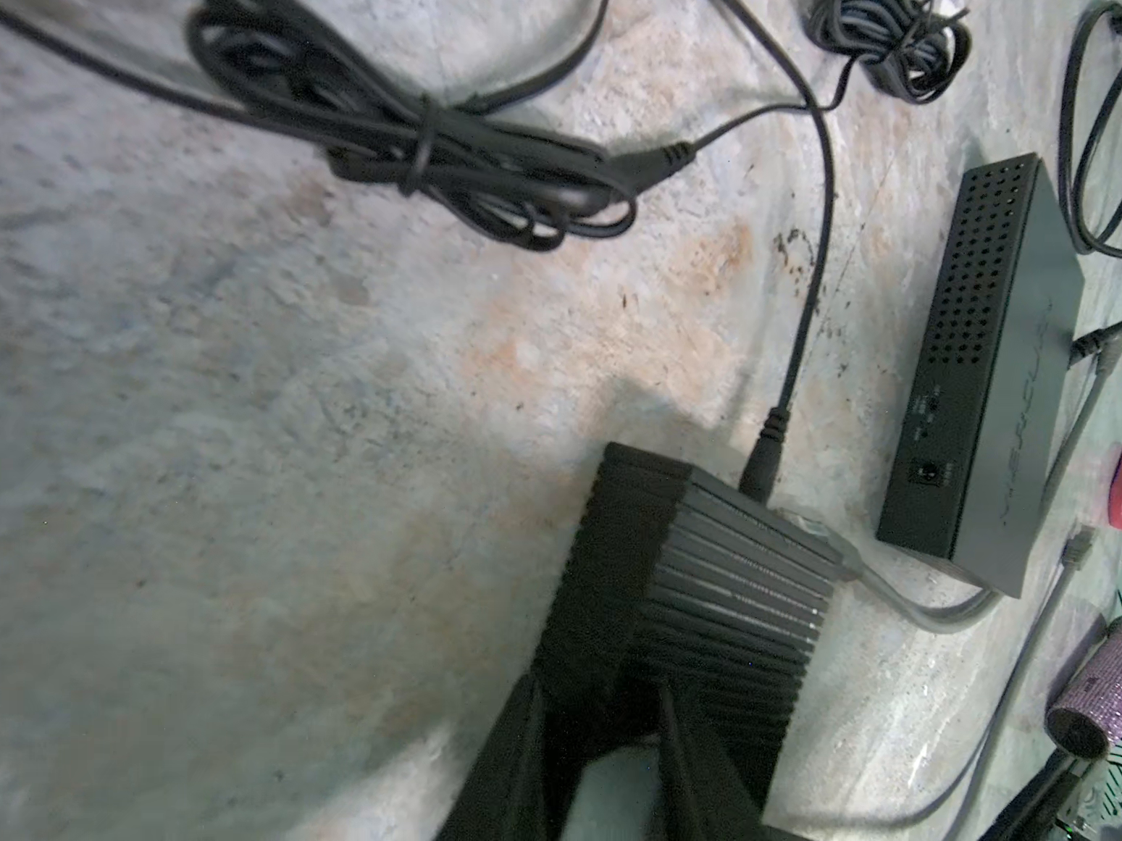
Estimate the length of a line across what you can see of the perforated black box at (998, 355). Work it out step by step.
Real size ≈ 15.7 cm
Endpoints: (947, 568), (1043, 170)
Size in the image = √((1043 − 947)² + (568 − 170)²) = 409 px
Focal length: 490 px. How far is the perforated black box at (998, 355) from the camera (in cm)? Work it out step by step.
Depth = focal length × real size ÷ size in the image = 490 × 15.7 ÷ 409 = 18.8 cm
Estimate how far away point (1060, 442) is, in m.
0.34
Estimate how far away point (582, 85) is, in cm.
10.4
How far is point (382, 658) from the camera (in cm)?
9.0
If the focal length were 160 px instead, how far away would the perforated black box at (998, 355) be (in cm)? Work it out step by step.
Depth = focal length × real size ÷ size in the image = 160 × 15.7 ÷ 409 = 6.1 cm
